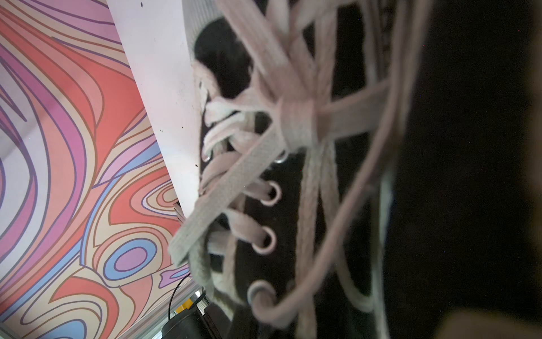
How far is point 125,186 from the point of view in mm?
454

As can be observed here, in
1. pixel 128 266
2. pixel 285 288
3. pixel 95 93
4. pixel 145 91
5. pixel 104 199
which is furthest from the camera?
pixel 128 266

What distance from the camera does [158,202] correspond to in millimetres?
514

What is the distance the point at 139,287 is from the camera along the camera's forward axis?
0.545 metres

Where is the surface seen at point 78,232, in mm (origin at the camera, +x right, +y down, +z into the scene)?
(-407, 131, 419)

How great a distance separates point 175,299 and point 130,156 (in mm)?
422

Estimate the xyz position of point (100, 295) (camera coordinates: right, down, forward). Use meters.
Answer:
(-0.413, 0.299, 0.484)

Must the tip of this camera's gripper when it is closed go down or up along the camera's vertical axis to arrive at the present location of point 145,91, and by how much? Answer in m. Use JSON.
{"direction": "up", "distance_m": 0.181}

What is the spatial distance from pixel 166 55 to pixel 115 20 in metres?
0.188

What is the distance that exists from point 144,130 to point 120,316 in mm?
494

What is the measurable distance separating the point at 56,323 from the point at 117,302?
0.370ft

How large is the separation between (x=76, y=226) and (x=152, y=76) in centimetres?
37.0

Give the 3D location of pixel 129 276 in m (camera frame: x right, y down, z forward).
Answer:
(-0.365, 0.274, 0.519)

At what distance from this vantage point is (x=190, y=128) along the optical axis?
0.257 meters

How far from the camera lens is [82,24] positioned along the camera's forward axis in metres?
0.344

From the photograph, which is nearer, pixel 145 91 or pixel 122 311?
pixel 145 91

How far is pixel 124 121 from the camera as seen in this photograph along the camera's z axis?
419 millimetres

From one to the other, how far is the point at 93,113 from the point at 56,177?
0.137 m

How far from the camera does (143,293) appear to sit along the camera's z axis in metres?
0.560

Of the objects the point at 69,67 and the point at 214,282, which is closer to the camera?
the point at 214,282

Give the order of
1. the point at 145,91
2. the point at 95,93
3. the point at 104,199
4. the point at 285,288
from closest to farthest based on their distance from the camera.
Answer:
the point at 285,288 < the point at 145,91 < the point at 95,93 < the point at 104,199

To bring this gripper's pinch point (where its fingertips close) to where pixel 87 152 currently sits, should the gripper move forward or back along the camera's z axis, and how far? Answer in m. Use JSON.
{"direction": "forward", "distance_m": 0.297}

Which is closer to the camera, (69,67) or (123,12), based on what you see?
(123,12)

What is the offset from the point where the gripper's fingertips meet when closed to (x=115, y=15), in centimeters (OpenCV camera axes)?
(-23.7, -28.1, 20.9)

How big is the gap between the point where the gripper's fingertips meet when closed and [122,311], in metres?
0.669

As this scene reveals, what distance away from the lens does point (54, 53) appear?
33.2cm

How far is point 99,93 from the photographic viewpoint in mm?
382
